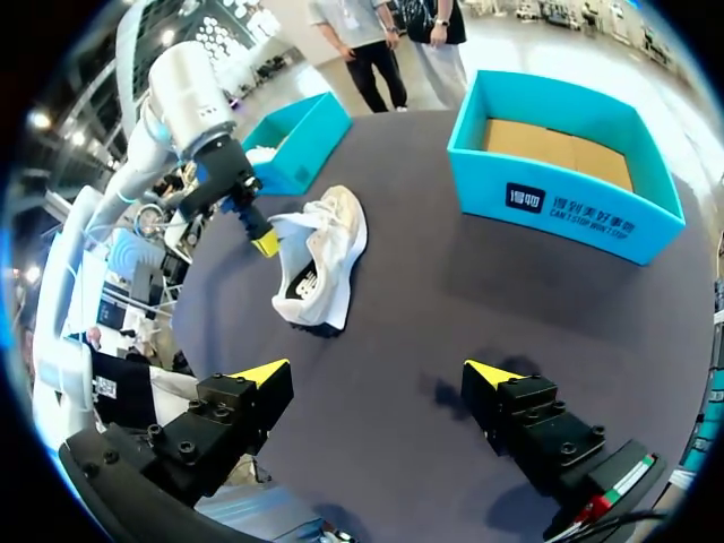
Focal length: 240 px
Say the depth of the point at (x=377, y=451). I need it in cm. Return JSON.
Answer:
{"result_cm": 30.0}
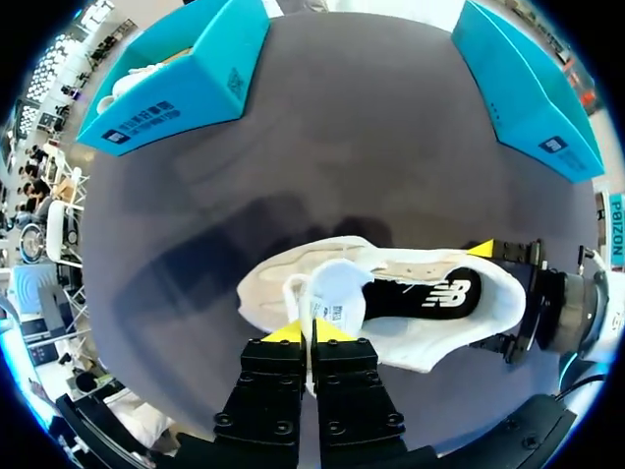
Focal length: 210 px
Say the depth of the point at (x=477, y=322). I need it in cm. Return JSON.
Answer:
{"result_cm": 14.9}
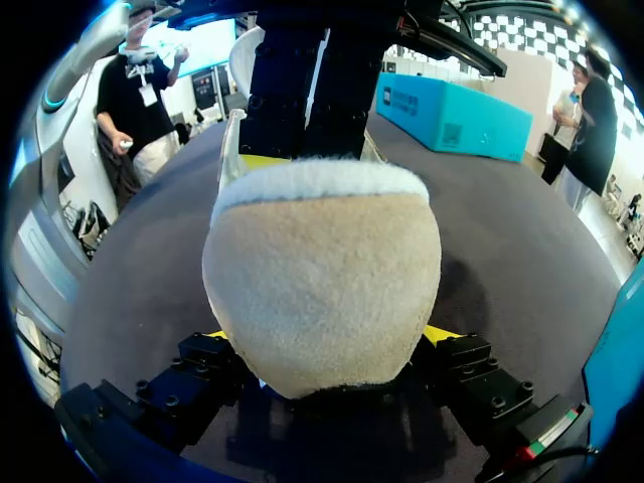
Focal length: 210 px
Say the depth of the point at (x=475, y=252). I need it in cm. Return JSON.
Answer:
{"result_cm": 17.2}
